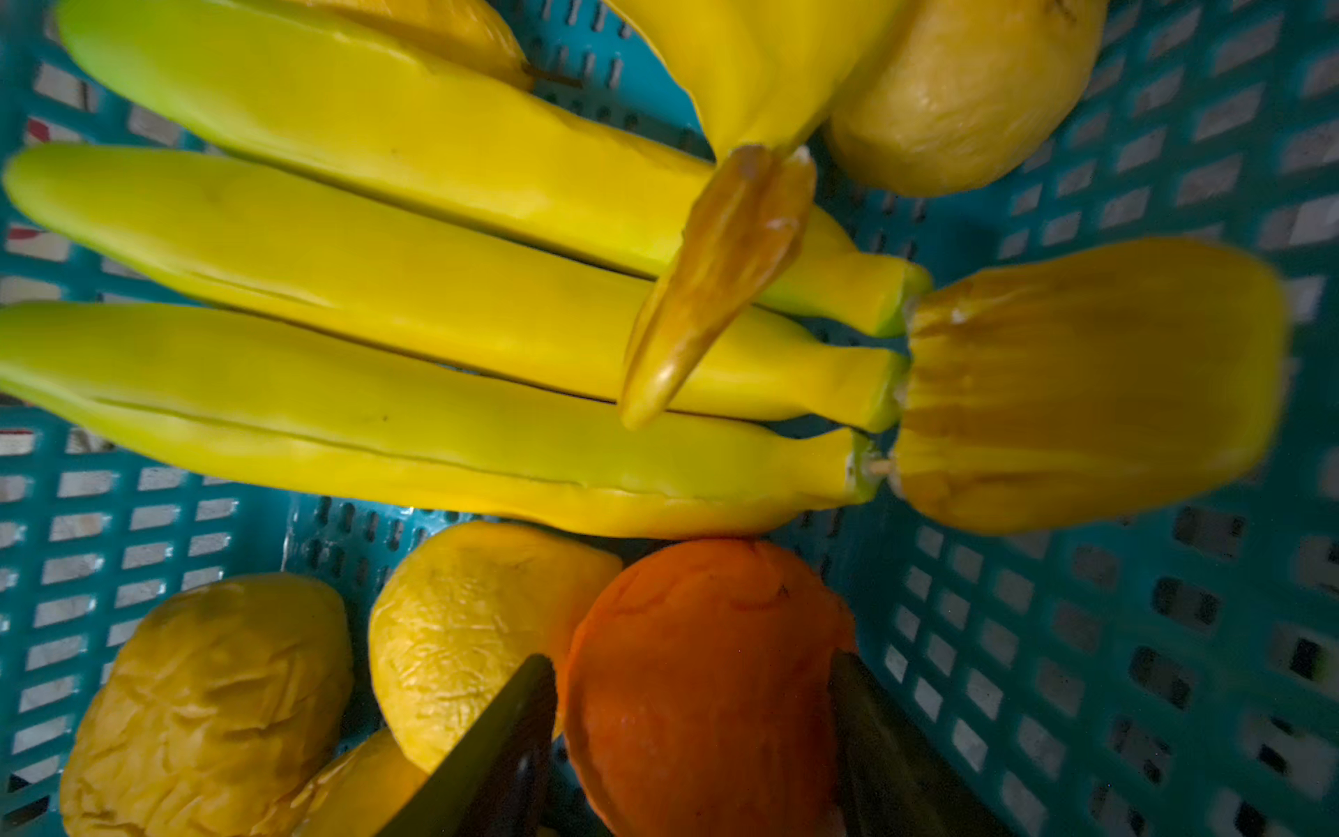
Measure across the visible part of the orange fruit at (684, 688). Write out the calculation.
Real size ≈ 5.0 cm
Edges: (559, 688), (828, 688)
Size in pixels = 828 − 559 = 269 px
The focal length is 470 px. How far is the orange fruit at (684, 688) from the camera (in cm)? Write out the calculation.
Depth = focal length × real size ÷ size in pixels = 470 × 5.0 ÷ 269 = 8.7 cm
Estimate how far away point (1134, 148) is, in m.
0.095
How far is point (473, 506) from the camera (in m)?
0.107
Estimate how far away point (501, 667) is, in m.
0.101
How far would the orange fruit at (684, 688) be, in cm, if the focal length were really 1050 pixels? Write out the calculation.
Depth = focal length × real size ÷ size in pixels = 1050 × 5.0 ÷ 269 = 19.5 cm
